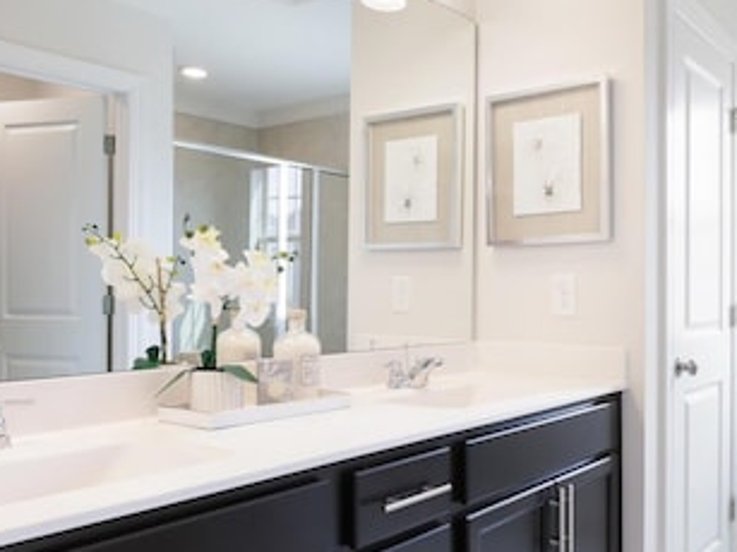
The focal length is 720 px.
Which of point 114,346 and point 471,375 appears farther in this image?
point 471,375

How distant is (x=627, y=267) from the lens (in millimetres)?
2045

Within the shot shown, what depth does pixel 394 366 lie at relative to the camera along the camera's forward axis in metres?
2.10

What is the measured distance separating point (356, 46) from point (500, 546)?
4.74 feet

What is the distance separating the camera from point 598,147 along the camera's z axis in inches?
81.8

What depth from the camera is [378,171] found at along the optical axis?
2251 mm

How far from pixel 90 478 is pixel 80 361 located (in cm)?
29

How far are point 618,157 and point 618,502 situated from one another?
1.03 meters

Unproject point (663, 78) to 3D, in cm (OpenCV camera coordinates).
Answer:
(91, -61, 210)

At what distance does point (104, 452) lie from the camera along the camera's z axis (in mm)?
1386

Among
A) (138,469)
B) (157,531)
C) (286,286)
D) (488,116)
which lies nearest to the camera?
(157,531)

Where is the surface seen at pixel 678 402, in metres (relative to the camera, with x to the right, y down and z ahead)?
(1.00, 0.41, 2.20)

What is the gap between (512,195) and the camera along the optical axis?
2309 mm

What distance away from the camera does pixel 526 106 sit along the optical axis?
227 cm

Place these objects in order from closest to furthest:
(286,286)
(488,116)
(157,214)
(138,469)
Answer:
(138,469)
(157,214)
(286,286)
(488,116)

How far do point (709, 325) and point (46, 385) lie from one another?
79.9 inches

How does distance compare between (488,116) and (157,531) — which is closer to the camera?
(157,531)

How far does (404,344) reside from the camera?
7.45 ft

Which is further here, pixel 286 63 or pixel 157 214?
pixel 286 63

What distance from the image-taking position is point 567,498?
181 cm

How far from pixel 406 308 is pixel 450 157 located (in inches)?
20.3

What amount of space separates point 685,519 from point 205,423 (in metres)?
1.64

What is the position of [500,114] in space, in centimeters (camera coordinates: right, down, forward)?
(44, -54, 234)
